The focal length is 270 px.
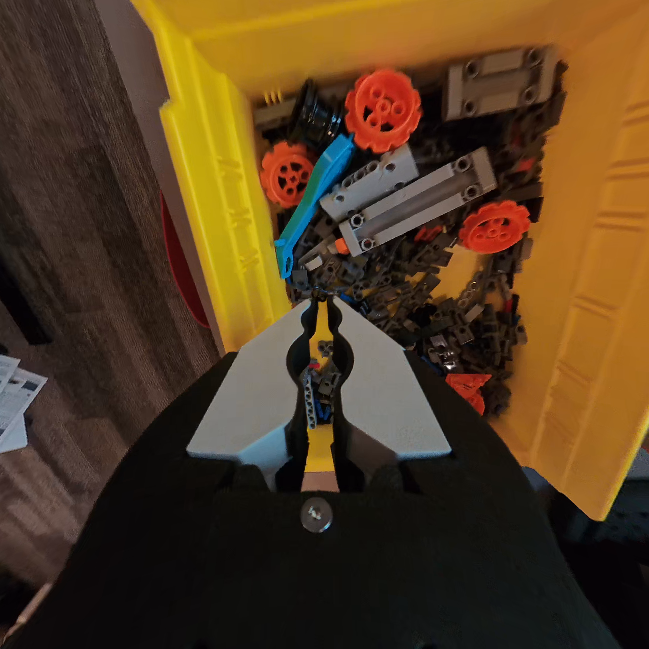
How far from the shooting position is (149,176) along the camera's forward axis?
0.856 metres

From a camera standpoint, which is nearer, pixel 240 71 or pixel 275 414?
pixel 275 414

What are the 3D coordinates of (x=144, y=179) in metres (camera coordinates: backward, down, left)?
(-0.859, -0.458, 0.569)

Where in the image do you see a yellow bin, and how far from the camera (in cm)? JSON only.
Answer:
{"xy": [224, 175], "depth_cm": 13.3}

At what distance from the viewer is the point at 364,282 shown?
21.4cm

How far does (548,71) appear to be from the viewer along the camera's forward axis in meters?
0.142

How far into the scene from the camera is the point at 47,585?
1.880 meters

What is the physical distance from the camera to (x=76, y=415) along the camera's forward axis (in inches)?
50.06

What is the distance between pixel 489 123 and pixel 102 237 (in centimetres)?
117.4

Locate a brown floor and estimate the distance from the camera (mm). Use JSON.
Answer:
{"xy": [88, 245], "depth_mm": 951}

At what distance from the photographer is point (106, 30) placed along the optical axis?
16.9cm

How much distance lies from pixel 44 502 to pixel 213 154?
2.363m

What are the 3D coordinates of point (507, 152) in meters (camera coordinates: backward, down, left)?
(-0.170, -0.108, -0.114)

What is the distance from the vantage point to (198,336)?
3.543 ft

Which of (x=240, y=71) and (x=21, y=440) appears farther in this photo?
(x=21, y=440)

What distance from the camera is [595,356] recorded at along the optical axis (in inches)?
6.34

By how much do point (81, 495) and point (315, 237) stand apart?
2125mm

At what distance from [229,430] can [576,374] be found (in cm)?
21.3

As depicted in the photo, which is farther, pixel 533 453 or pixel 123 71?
pixel 533 453
